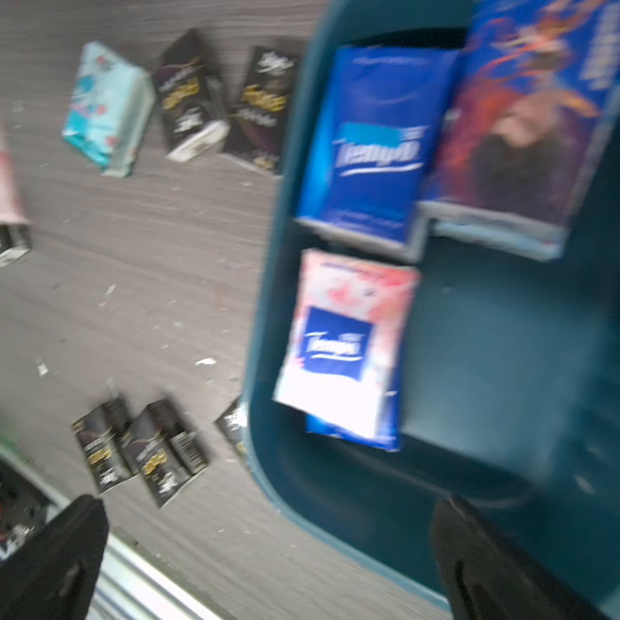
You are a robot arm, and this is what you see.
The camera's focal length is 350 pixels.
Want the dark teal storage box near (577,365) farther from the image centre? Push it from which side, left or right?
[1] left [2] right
[1] left
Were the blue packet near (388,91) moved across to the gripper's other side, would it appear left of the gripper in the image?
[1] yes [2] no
[1] yes
